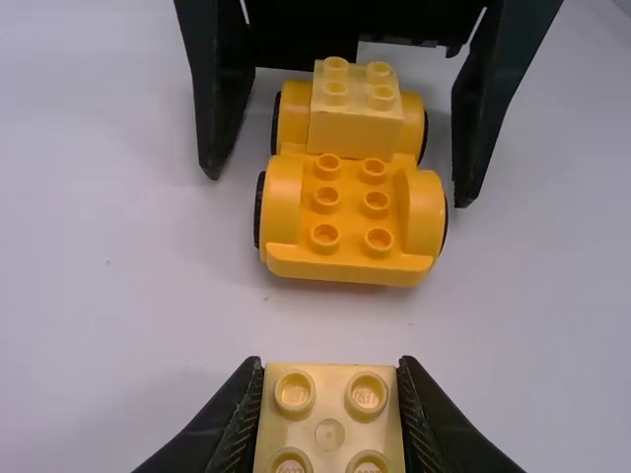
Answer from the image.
Estimate how far from the lens the paler four-stud block at pixel [354, 132] is.
13.4 cm
Find the distance between the spot at pixel [599, 27] and the camera.
30.7 cm
Which is the far one, the spot at pixel [553, 124] or the spot at pixel [510, 180]?
the spot at pixel [553, 124]
